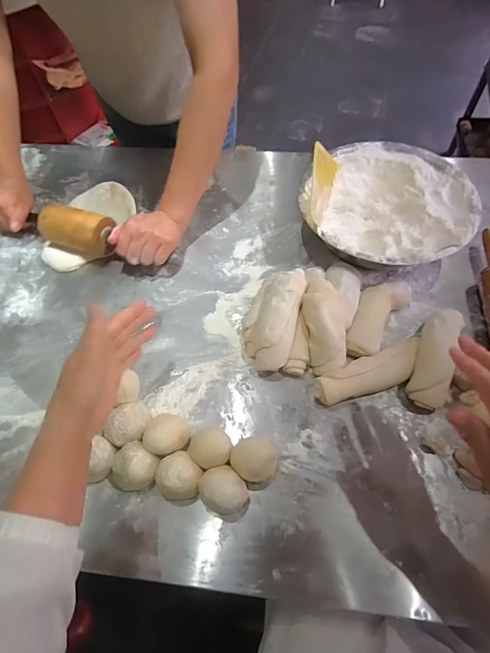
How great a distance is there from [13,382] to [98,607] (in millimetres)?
904

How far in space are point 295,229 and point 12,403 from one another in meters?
0.551

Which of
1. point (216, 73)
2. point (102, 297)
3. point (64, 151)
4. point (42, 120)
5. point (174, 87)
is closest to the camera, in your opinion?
point (216, 73)

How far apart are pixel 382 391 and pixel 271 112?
2391 mm

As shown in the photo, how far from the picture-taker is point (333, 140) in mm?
2175

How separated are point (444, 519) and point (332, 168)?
1.736 feet

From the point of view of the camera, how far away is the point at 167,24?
0.621 meters

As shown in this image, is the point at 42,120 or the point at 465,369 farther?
the point at 42,120

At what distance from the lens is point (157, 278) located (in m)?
0.650

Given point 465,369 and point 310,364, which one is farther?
point 310,364

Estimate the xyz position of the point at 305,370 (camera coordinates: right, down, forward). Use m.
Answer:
(0.090, 0.066, 0.546)

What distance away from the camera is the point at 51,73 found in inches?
66.89

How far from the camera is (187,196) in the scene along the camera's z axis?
637 mm

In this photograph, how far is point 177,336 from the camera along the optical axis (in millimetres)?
583

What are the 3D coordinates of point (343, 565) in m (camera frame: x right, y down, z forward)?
(0.113, 0.275, 0.412)

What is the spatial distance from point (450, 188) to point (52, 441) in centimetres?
69.7

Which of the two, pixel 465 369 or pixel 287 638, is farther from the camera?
pixel 287 638

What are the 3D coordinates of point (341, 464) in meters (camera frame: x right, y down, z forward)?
(0.125, 0.181, 0.471)

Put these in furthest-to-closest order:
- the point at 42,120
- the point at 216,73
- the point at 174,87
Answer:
the point at 42,120
the point at 174,87
the point at 216,73

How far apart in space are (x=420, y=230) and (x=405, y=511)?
41.7cm

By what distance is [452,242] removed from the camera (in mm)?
563

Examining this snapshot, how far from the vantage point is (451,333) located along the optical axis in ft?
1.734

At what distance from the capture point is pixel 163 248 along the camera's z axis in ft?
2.003
